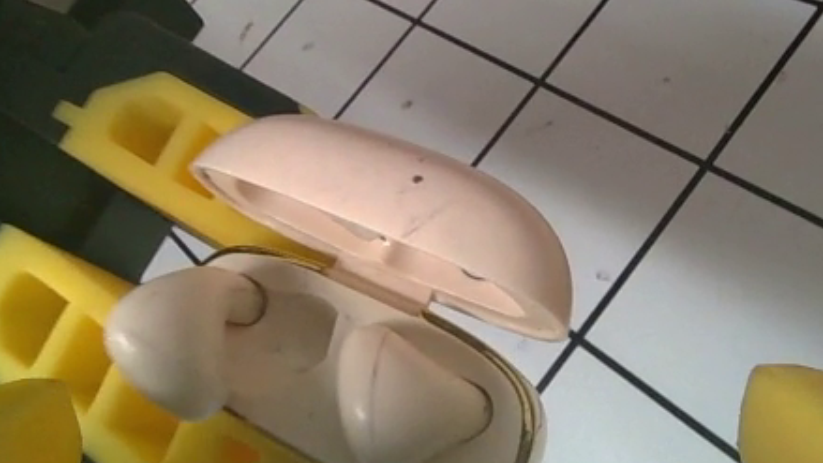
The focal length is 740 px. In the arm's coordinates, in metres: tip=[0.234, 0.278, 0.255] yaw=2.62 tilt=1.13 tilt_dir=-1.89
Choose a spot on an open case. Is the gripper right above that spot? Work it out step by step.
Open case: pixel (435, 441)
Going straight down, the gripper lands at: (404, 412)
Gap right in the image ≈ 0.005 m
Gap up in the image ≈ -0.005 m
Image right, in the arm's axes = (cos(yaw), sin(yaw)) = (cos(2.62), sin(2.62)) = (-0.867, 0.498)
Image up, in the arm's axes = (-sin(yaw), cos(yaw)) = (-0.498, -0.867)
Move = gap right × image right + gap up × image up = 0.005 × (-0.867, 0.498) + (-0.005) × (-0.498, -0.867) = (-0.002, 0.007) m
Goal = tip + move = (0.234, 0.278) + (-0.002, 0.007) = (0.232, 0.285) m
Distance to move = √((-0.002)² + 0.007²) = 0.007 m
Lined up (within 0.02 m)? 0.007 < 0.02, so yes
